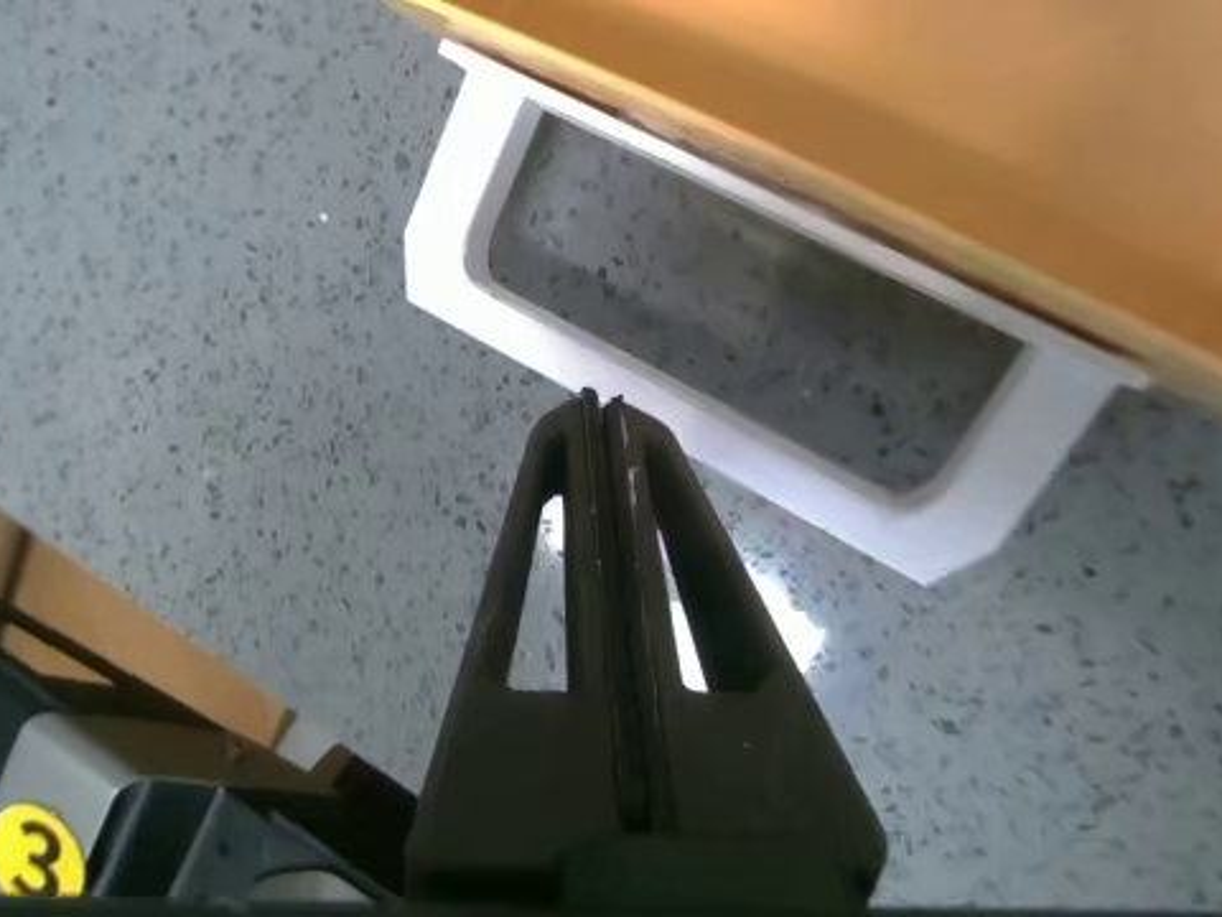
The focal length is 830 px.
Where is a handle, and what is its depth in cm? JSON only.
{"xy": [927, 531], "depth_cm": 16.9}
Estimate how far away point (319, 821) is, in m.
0.347
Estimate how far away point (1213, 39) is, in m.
0.165
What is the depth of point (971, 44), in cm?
17.9
